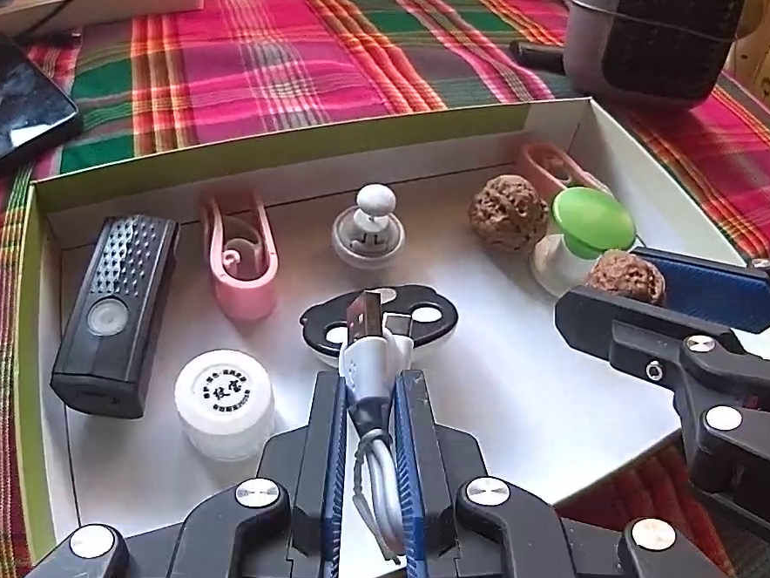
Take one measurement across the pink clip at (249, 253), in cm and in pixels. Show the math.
Physical span ≈ 2.2 cm
Edges: (209, 260), (275, 249)
Apparent span = √((275 − 209)² + (260 − 249)²) = 67 px
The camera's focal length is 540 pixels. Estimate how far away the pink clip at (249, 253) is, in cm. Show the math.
Depth = focal length × physical span / apparent span = 540 × 2.2 / 67 = 17.7 cm
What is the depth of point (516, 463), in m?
0.150
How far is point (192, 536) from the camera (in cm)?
6.7
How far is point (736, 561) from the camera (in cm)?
12.8
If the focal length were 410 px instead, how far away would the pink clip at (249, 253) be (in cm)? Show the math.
Depth = focal length × physical span / apparent span = 410 × 2.2 / 67 = 13.5 cm
